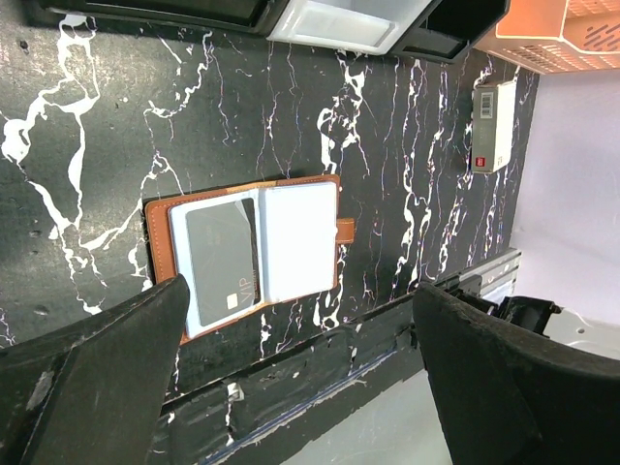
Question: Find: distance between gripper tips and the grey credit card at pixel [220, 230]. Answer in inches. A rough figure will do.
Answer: 5

